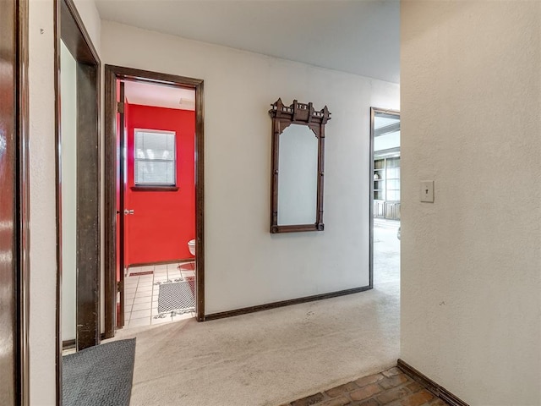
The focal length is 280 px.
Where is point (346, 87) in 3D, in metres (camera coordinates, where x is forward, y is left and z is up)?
(3.10, -0.83, 1.26)

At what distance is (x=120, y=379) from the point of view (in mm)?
1720

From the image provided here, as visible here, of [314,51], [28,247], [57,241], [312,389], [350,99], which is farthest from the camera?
[350,99]

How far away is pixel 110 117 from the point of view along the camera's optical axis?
217cm

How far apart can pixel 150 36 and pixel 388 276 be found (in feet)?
12.5

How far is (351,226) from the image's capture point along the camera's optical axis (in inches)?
125

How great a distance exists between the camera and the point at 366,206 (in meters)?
3.26

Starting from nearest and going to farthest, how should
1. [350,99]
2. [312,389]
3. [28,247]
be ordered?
[28,247], [312,389], [350,99]

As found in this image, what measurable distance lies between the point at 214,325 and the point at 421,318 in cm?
160

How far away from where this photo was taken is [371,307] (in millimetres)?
2791

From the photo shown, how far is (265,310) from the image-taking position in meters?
2.72

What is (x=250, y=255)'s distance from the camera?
2691mm

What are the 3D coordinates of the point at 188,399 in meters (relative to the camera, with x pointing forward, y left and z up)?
(1.57, 0.45, -1.08)

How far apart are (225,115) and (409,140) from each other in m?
1.55

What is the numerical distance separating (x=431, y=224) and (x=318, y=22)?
66.7 inches

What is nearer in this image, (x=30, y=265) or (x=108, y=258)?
(x=30, y=265)

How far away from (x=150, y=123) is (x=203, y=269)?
281cm

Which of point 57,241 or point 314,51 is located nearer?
point 57,241

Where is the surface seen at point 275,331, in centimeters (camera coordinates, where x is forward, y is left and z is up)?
(232, -4, -105)

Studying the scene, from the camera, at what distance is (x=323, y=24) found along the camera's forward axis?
2207 mm

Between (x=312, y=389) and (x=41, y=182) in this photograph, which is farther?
(x=312, y=389)

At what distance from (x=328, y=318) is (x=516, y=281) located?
1572mm

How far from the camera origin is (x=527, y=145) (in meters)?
1.22
